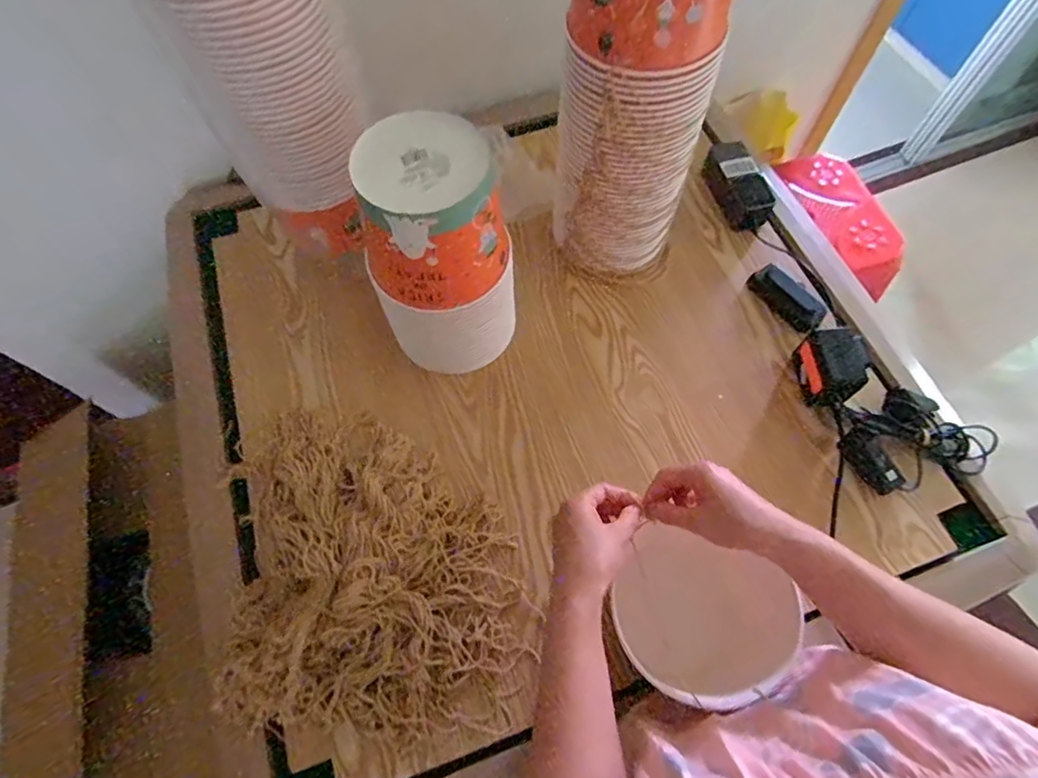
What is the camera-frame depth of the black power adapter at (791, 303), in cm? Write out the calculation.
Opposite edges: (756, 271), (817, 327)
True span across the view ≈ 11.5 cm
Span in the image = √((817 - 756)² + (327 - 271)²) = 83 px
Focal length ≈ 550 px
Distance from the camera = focal length · true span / span in the image = 550 · 11.5 / 83 = 76.2 cm
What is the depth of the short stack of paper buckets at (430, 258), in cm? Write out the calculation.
Opposite edges: (412, 111), (461, 375)
True span across the view ≈ 30.7 cm
Span in the image = √((461 - 412)² + (375 - 111)²) = 269 px
Distance from the camera = focal length · true span / span in the image = 550 · 30.7 / 269 = 62.8 cm
